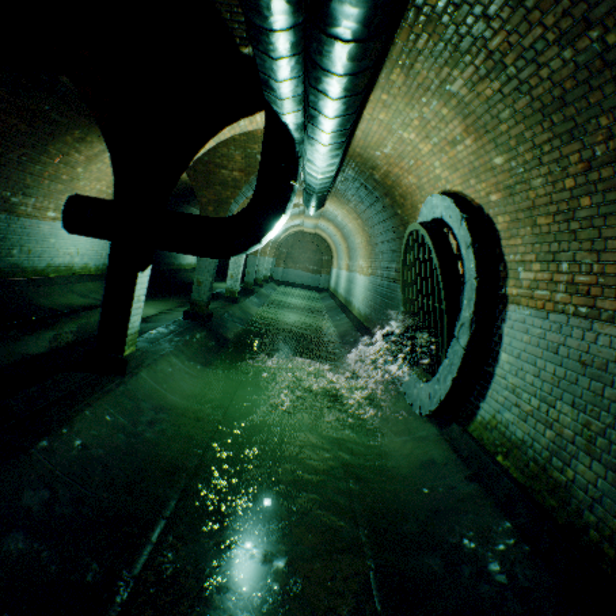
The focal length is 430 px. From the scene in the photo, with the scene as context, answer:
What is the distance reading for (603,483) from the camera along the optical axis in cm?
339

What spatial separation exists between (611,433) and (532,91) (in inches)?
110

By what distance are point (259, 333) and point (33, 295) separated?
615 cm

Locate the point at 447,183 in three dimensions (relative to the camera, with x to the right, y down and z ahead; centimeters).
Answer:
(208, -187, 647)

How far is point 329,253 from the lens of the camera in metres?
35.3

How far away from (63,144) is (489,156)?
33.0 feet

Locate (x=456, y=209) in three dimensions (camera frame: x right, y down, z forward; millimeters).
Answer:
(2000, -1338, 5880)

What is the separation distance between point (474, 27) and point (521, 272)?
8.22 feet

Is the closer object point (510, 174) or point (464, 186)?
point (510, 174)

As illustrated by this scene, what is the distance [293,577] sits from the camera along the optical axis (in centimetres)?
363

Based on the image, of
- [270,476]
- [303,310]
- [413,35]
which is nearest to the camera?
[413,35]

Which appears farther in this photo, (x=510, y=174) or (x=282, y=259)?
(x=282, y=259)

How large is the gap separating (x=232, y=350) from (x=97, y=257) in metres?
8.09

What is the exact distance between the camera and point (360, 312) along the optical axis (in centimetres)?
1610

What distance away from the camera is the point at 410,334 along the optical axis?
805 centimetres

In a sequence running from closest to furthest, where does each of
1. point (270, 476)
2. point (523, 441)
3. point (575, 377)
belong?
point (575, 377) < point (523, 441) < point (270, 476)

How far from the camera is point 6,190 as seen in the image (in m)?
9.55

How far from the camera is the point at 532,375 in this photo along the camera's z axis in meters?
4.44

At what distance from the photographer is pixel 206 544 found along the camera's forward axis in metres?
3.76

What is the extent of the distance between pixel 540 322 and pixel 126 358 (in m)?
4.97

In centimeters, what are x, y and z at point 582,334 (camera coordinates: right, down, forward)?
(225, 20, 375)

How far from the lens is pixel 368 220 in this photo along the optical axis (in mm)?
13688

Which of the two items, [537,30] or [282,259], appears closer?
[537,30]
